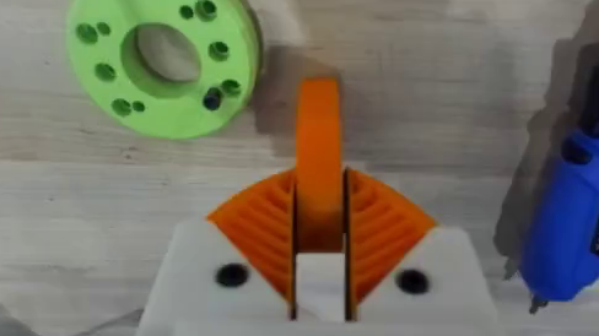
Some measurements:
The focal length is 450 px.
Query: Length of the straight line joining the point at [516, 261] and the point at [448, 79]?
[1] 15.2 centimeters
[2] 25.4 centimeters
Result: 1
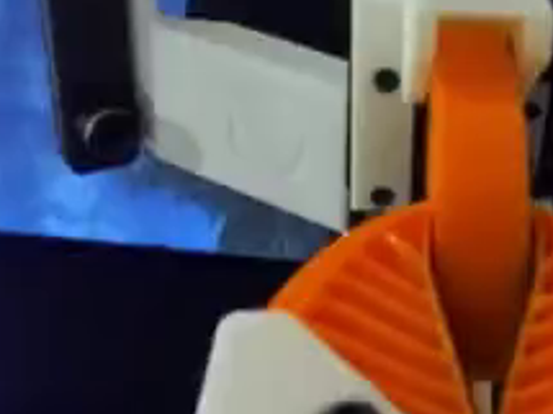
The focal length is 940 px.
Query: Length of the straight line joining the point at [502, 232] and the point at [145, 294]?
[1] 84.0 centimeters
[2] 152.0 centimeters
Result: 2
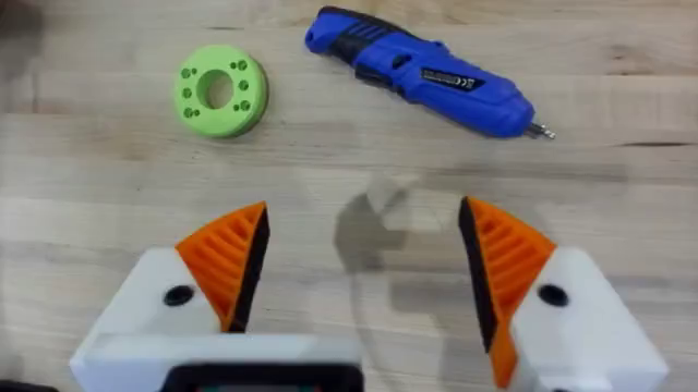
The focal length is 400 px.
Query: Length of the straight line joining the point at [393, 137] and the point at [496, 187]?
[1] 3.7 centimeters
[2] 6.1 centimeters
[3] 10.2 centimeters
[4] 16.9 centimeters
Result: 3
